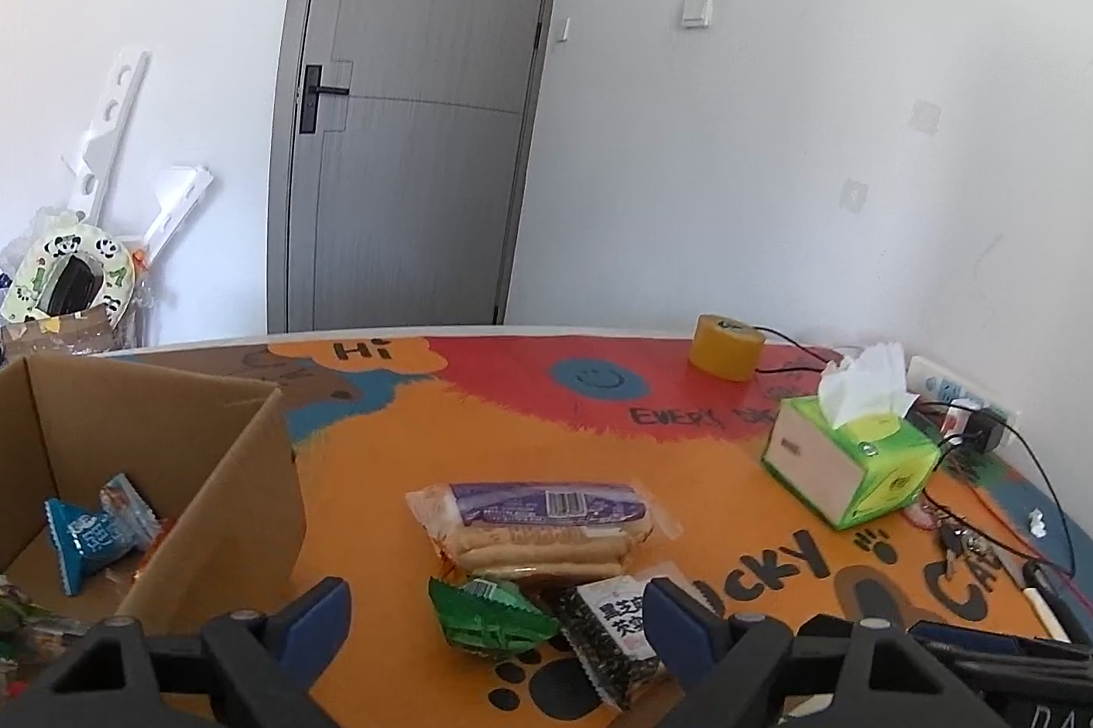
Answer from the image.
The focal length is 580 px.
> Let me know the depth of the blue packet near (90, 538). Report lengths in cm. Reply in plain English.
About 21.1 centimeters from the camera.
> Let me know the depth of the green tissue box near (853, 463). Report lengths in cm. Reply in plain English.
About 34.0 centimeters from the camera.
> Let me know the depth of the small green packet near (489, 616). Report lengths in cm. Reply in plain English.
About 21.8 centimeters from the camera.
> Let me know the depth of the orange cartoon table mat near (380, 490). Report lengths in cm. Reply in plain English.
About 33.8 centimeters from the camera.
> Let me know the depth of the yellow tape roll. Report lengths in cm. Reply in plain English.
About 57.1 centimeters from the camera.
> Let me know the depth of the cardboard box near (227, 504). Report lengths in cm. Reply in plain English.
About 17.0 centimeters from the camera.
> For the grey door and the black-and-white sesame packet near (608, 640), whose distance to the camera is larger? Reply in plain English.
I'd go with the grey door.
